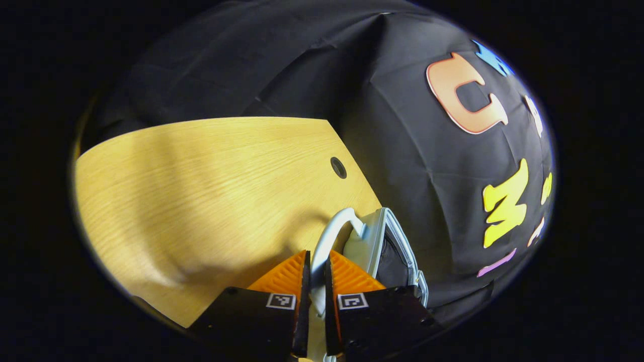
Question: Is distance camera to the surface at [223, 221] smaller than 80 millimetres?
Answer: No

Question: What's the front-to-back distance from the surface at [334, 64] to the surface at [436, 243], relative to the camera in millimetres? No need to be exact. Spell it out.
Answer: Ninety-one millimetres

Question: What's the 3D distance the surface at [356, 82] to the surface at [436, 243] in millimetres? No need to be exact. Spell it out.
Answer: Six hundred thirty-nine millimetres

Question: Tell me the distance from the viewpoint to the surface at [226, 106]. I need it in millimetres. No need to be exact. Spell it out.
Answer: Three hundred seventy-two millimetres

Question: Give the depth of the surface at [356, 82] relative to the camera. I need it in millimetres. No need to be exact. Spell it out.
Answer: Three hundred forty-two millimetres

Question: What depth does the camera see the surface at [229, 124] at in millimetres? No need to be exact. Spell it out.
Answer: One hundred forty-one millimetres

Question: Looking at this photo, what's the depth of the surface at [289, 102] in millimetres? No need to be exact. Spell it out.
Answer: Four hundred twenty-six millimetres

